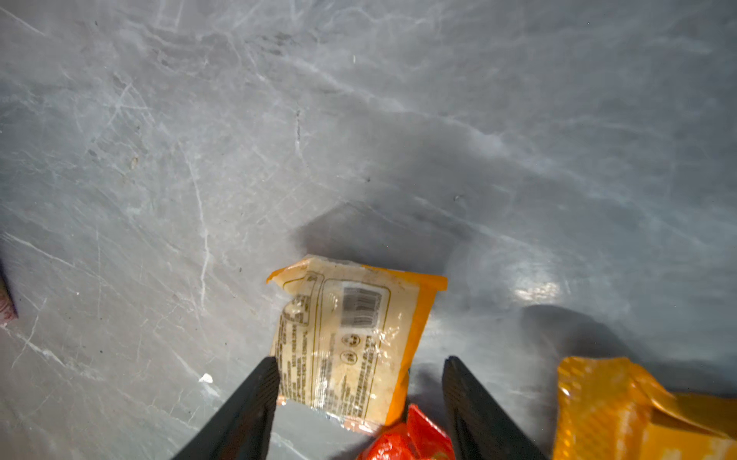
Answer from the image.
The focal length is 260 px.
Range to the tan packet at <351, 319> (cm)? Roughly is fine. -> 10
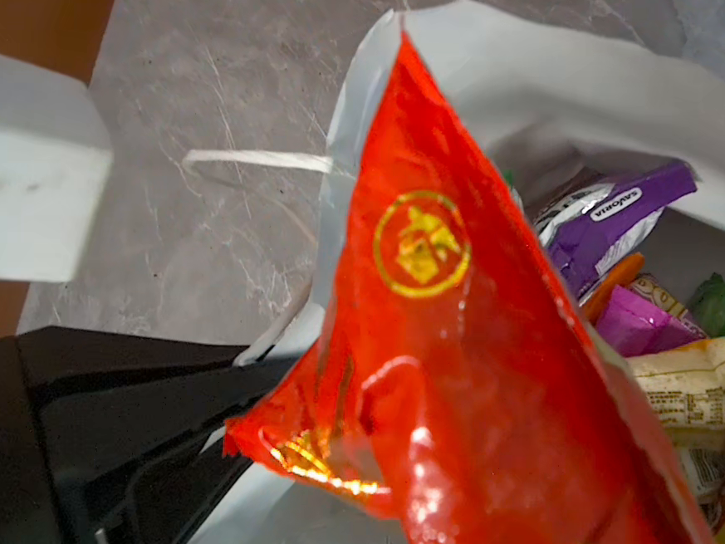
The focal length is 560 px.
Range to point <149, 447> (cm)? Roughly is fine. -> 15
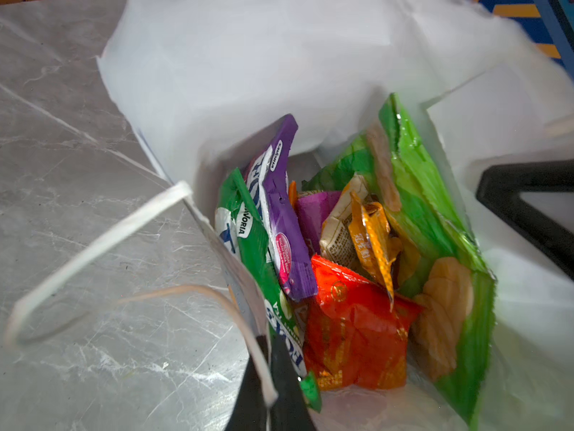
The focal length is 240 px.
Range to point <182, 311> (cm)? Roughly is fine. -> 31
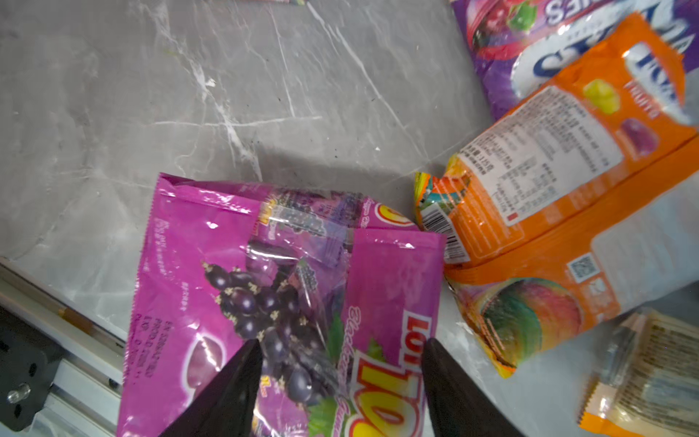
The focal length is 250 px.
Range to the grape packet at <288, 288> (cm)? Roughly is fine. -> 12
